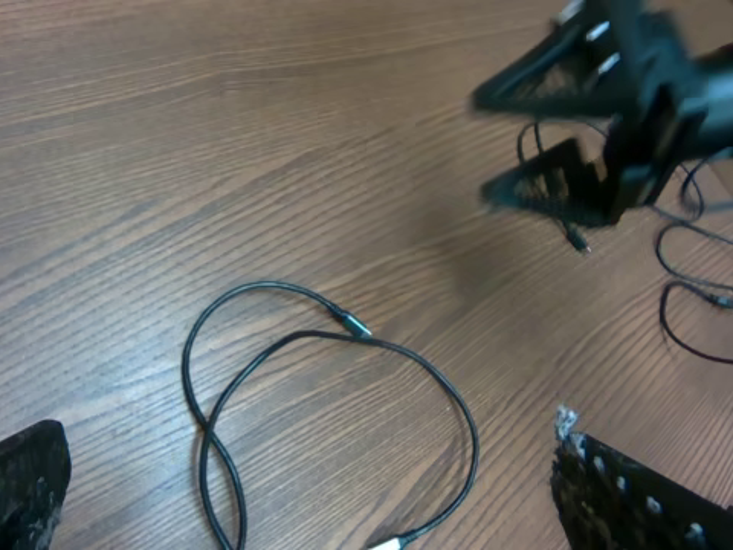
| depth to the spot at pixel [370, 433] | 389 mm |
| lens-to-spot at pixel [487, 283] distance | 501 mm |
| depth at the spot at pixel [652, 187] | 306 mm |
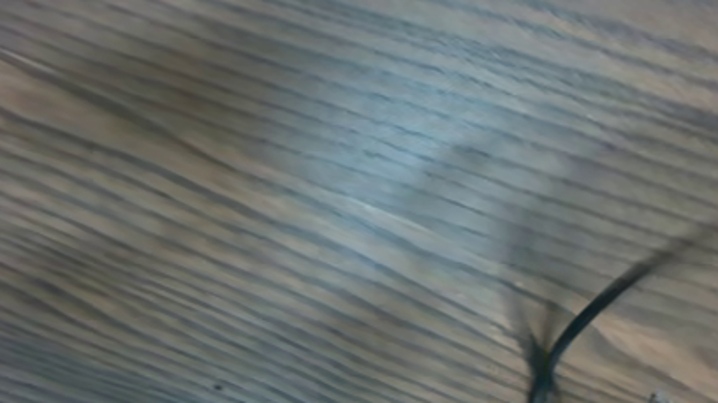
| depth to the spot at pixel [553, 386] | 185 mm |
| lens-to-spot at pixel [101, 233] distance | 163 mm |
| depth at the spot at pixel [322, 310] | 173 mm |
